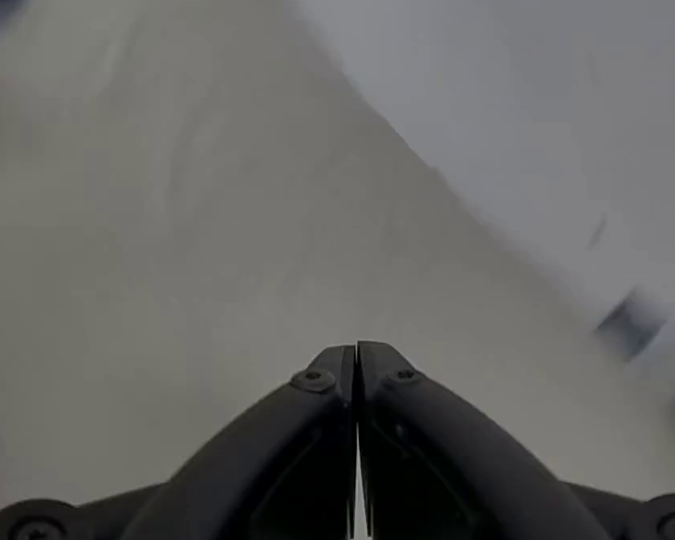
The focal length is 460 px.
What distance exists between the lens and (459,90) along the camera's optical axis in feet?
2.481

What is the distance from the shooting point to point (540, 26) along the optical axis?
62.9 cm

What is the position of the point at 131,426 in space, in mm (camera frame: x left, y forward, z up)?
(167, 348, -136)

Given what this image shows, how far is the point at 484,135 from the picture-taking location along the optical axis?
0.758m

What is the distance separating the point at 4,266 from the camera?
373 millimetres

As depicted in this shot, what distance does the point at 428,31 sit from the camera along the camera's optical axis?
747 mm

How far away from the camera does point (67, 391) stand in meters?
0.342

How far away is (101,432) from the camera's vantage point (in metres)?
0.333

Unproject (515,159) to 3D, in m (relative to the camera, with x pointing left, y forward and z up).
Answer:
(-0.313, 0.743, 0.185)

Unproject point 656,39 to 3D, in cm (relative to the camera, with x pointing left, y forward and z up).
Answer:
(-50.6, 53.3, 33.2)

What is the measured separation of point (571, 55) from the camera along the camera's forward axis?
0.620 metres

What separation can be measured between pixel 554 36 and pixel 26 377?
834 mm

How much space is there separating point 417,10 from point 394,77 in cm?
13.8

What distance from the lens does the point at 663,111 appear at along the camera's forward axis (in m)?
0.577

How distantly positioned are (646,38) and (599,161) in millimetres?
221
